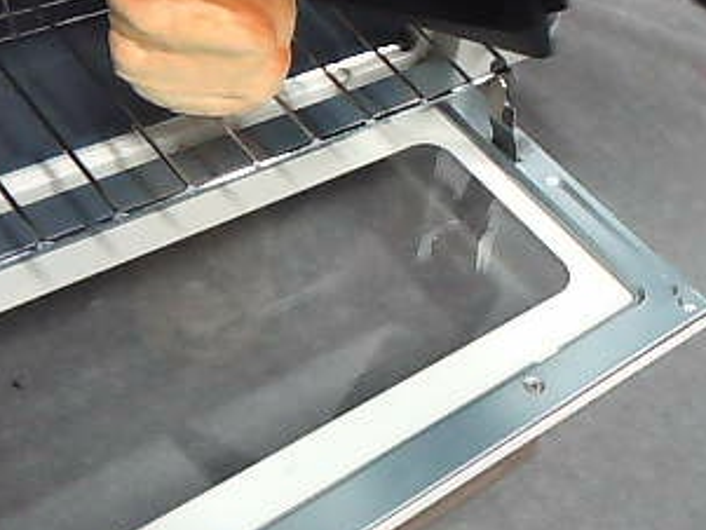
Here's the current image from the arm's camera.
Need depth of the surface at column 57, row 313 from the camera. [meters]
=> Roughly 0.405 m from the viewpoint.
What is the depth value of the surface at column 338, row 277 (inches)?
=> Depth: 17.1 in.
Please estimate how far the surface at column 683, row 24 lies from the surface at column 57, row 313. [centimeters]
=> My estimate is 37.4 cm.
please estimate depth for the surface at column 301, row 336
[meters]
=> Close to 0.411 m.
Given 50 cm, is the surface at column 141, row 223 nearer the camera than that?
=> Yes.
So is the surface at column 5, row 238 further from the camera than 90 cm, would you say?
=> No.
